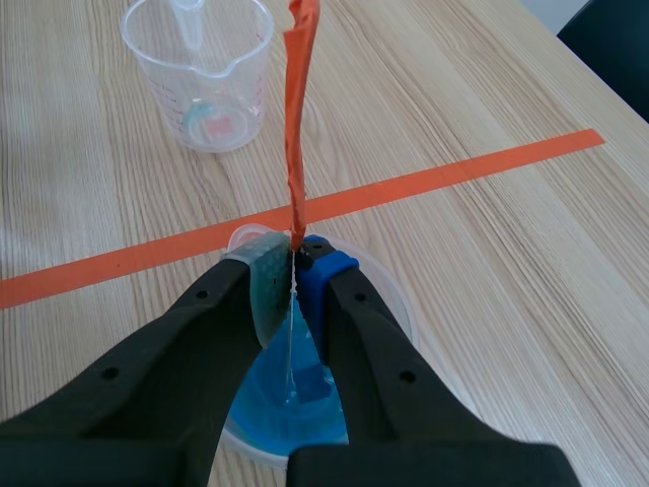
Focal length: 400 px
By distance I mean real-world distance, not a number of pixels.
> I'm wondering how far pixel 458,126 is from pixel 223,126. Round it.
8 inches
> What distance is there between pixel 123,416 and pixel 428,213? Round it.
10 inches
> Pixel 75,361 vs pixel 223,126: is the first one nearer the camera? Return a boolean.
true
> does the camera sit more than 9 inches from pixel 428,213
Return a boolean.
true
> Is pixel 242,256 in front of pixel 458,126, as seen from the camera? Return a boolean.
true
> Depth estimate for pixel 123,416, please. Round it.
2 inches
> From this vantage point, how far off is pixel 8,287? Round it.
9 inches
